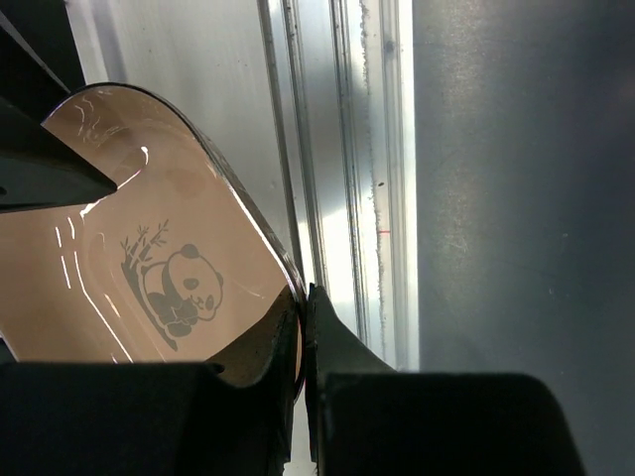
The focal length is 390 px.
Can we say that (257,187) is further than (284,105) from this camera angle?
Yes

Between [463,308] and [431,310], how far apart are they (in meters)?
0.024

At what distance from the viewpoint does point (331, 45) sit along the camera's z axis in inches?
9.37

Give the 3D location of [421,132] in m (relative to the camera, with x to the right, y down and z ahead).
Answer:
(0.062, -0.069, 0.246)

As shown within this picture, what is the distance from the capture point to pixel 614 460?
12.53 inches

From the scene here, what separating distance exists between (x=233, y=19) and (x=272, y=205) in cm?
12.7

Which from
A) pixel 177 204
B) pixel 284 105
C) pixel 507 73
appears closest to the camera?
pixel 177 204

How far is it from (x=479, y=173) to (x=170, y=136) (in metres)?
0.188

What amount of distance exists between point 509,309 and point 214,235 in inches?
8.83

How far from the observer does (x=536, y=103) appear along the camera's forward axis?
0.757 ft

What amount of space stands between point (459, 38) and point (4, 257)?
0.865 feet

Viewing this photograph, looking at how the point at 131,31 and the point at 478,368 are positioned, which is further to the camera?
the point at 478,368

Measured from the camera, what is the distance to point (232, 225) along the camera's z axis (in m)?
0.164

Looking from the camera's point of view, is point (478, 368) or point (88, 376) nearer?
point (88, 376)

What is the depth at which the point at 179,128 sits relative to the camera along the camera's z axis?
0.513 feet

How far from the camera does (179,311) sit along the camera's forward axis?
18.3 cm

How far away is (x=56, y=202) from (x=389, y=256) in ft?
0.680

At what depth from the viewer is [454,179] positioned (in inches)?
9.99

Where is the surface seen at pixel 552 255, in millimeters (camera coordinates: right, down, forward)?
(157, 10, 264)

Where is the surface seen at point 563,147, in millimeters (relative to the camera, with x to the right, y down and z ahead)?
(148, -58, 237)

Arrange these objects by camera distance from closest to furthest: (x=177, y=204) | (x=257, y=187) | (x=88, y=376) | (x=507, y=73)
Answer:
(x=88, y=376) < (x=177, y=204) < (x=507, y=73) < (x=257, y=187)

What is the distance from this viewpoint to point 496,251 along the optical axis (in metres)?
0.268

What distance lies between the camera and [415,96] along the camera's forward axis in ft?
0.782
